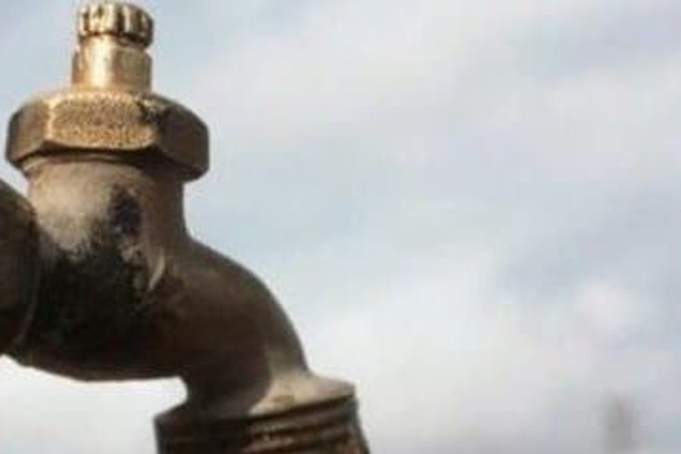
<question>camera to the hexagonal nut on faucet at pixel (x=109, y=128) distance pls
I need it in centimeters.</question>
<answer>That's 42.8 cm.</answer>
